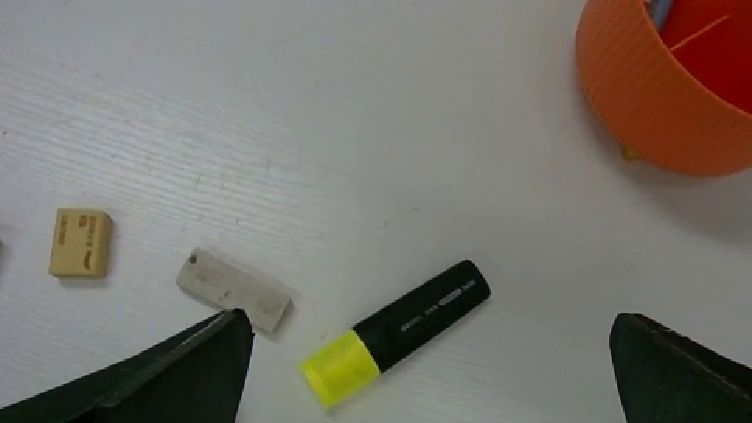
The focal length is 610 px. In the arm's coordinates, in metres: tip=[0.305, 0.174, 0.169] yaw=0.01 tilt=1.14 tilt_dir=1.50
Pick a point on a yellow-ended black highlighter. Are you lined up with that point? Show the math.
Yellow-ended black highlighter: pixel (396, 332)
Going straight down, the gripper lands at: (373, 369)
Offset right in the picture ≈ 0.011 m
Offset up in the picture ≈ 0.018 m
Picture right, in the arm's axes = (cos(yaw), sin(yaw)) = (cos(0.01), sin(0.01)) = (1.000, 0.010)
Picture up, in the arm's axes = (-sin(yaw), cos(yaw)) = (-0.010, 1.000)
Move = offset right × picture right + offset up × picture up = 0.011 × (1.000, 0.010) + 0.018 × (-0.010, 1.000) = (0.011, 0.018) m
Goal = tip + move = (0.305, 0.174) + (0.011, 0.018) = (0.316, 0.192) m
Length of the move = √(0.011² + 0.018²) = 0.021 m
Lined up (within 0.02 m)? 0.021 ≥ 0.02, so no
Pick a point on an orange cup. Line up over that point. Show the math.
Orange cup: pixel (712, 72)
Going straight down, the gripper lands at: (373, 369)
Offset right in the picture ≈ 0.171 m
Offset up in the picture ≈ 0.152 m
Picture right, in the arm's axes = (cos(yaw), sin(yaw)) = (cos(0.01), sin(0.01)) = (1.000, 0.010)
Picture up, in the arm's axes = (-sin(yaw), cos(yaw)) = (-0.010, 1.000)
Move = offset right × picture right + offset up × picture up = 0.171 × (1.000, 0.010) + 0.152 × (-0.010, 1.000) = (0.169, 0.154) m
Goal = tip + move = (0.305, 0.174) + (0.169, 0.154) = (0.474, 0.328) m
Length of the move = √(0.169² + 0.154²) = 0.229 m
Lined up already (within 0.02 m)? 0.229 ≥ 0.02, so no
